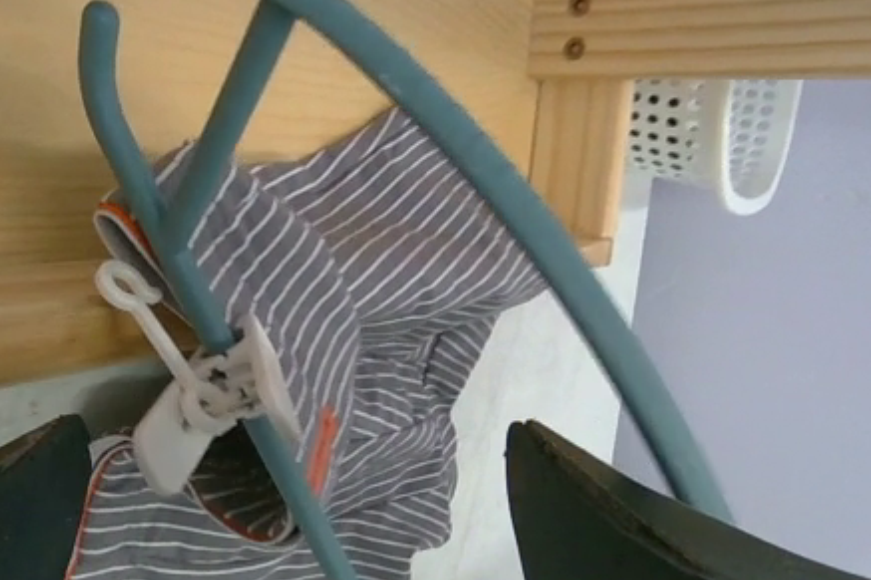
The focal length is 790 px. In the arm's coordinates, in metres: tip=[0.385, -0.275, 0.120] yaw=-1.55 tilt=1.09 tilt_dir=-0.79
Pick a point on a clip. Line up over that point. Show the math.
Clip: pixel (202, 405)
Going straight down, the gripper lands at: (247, 419)
Gap right in the picture ≈ -0.005 m
Gap up in the picture ≈ 0.003 m
Picture right, in the arm's axes = (cos(yaw), sin(yaw)) = (cos(-1.55), sin(-1.55)) = (0.021, -1.000)
Picture up, in the arm's axes = (-sin(yaw), cos(yaw)) = (1.000, 0.021)
Move = gap right * picture right + gap up * picture up = -0.005 * (0.021, -1.000) + 0.003 * (1.000, 0.021) = (0.003, 0.005) m
New position = tip + move = (0.385, -0.275) + (0.003, 0.005) = (0.388, -0.270) m
Distance to move = sqrt(0.003^2 + 0.005^2) = 0.006 m
Lined up already (within 0.02 m)? 0.006 < 0.02, so yes
